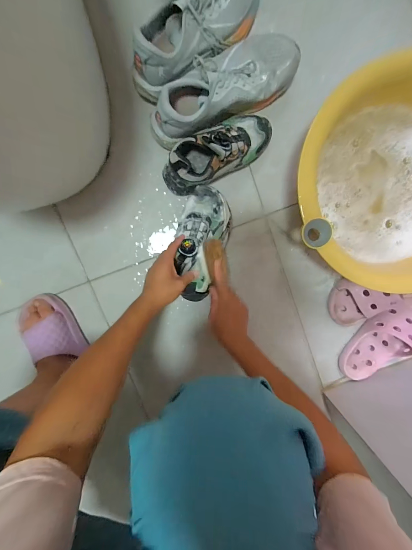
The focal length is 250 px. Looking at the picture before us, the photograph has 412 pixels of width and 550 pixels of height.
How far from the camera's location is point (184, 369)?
56.8cm

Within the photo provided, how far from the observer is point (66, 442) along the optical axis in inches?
9.53

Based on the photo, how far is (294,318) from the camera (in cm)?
56.5

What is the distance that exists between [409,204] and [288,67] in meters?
0.330

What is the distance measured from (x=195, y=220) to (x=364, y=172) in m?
0.329

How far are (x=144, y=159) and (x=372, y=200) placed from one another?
1.482 feet

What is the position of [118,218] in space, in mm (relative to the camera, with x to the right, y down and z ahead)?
(-182, -117, 527)

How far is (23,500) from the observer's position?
0.625 ft

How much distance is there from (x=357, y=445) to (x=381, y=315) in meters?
0.264

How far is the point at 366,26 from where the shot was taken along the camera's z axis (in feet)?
1.606

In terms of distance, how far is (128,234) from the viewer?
52.7cm

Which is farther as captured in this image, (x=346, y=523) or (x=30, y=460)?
(x=346, y=523)

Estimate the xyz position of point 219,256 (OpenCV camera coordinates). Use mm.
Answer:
(24, -33, 472)

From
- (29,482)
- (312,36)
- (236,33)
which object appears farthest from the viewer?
(312,36)

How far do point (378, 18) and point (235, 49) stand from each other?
0.296 meters

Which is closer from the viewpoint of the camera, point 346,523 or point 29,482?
point 29,482

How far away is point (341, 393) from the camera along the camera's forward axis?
588 mm

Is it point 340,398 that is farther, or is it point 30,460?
point 340,398

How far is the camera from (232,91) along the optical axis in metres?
0.431

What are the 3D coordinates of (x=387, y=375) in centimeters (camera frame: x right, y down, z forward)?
(40.2, 22.3, 56.6)

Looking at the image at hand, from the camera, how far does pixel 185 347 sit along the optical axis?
1.865 feet

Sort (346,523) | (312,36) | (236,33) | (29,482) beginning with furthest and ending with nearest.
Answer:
(312,36) → (236,33) → (346,523) → (29,482)

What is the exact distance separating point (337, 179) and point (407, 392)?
17.09 inches
